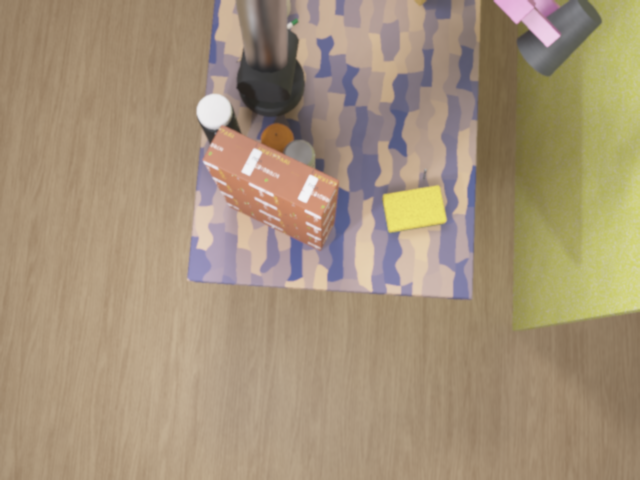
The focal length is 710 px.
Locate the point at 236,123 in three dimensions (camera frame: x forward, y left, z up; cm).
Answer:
(122.2, 14.4, 20.2)

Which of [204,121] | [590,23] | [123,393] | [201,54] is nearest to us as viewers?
[590,23]

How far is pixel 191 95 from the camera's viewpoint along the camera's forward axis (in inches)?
79.84

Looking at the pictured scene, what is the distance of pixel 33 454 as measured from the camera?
6.087 feet

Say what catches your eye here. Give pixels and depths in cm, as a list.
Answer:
- box (273, 187): 98.7 cm
- jar (216, 115): 116.6 cm

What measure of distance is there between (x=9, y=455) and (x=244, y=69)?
127.8cm

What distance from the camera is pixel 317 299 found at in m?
1.927

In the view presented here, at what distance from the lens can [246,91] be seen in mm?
1239

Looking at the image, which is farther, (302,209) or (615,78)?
(615,78)

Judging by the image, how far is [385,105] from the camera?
1.330 metres

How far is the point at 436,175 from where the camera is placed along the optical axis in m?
1.307

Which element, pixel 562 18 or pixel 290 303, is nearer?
pixel 562 18

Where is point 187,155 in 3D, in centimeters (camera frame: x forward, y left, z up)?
(199.7, 37.5, 23.9)

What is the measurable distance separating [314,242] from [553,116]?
78.3 cm

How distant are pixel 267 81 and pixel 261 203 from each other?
223 mm

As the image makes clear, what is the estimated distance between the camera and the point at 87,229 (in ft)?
6.429

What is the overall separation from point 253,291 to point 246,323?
0.291ft

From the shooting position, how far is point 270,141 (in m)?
1.263
